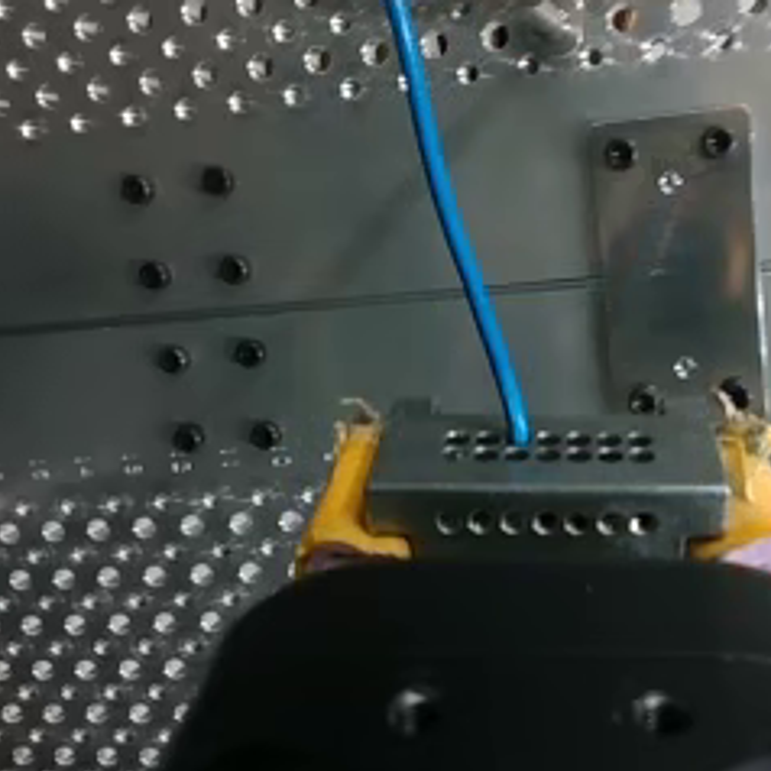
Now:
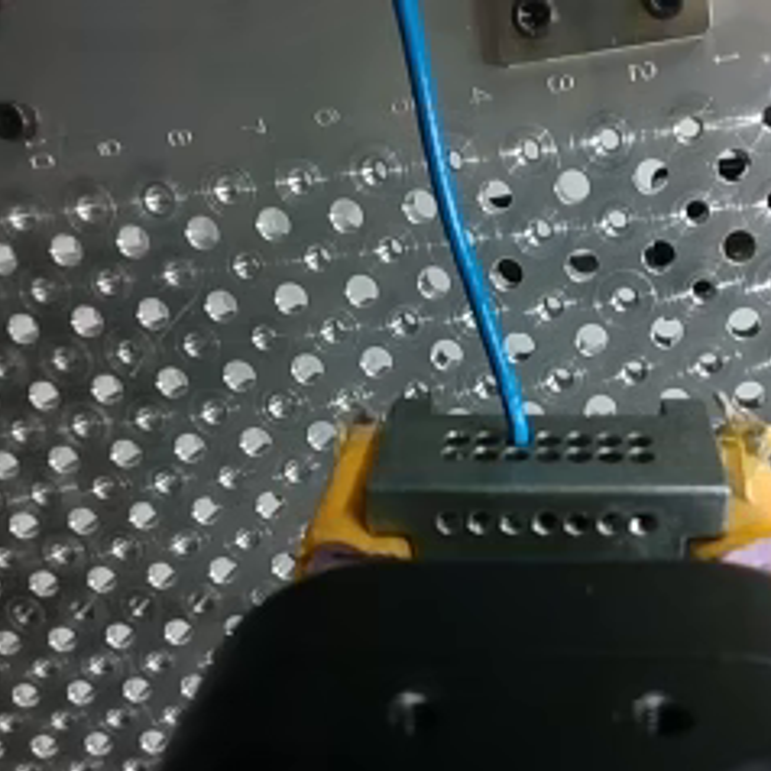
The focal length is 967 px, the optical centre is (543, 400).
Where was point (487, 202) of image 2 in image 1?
hidden
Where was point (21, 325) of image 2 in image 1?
[247, 569]
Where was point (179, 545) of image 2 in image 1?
hidden
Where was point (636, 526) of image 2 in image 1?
moved
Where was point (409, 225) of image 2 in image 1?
hidden
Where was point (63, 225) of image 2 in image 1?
[289, 503]
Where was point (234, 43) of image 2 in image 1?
[428, 394]
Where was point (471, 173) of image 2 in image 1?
hidden
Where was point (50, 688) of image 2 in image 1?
out of view
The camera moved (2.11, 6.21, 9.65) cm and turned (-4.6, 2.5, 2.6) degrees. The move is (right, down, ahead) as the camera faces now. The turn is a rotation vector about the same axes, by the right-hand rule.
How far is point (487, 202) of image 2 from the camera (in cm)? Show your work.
Same point in image 1: hidden, so can't triangulate
Estimated depth: about 25.2 cm
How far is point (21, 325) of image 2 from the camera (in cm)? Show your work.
Same point in image 1: (247, 569)
Lens distortion: small
Without the rotation = (247, 569) rotated by (4.6, -2.5, -2.6) degrees = (210, 506)
Shift in x = 210 - 21 = 189 px
Pixels from centre = 210 - 543 = -333 px
Depth = (focal length * move right - pixels from centre * move ahead) / shift = (967 * 2.11 - (-333) * 9.65) / 189 = (2040.37 - (-3213.45)) / 189 = 5253.82 / 189 = 27.8 cm
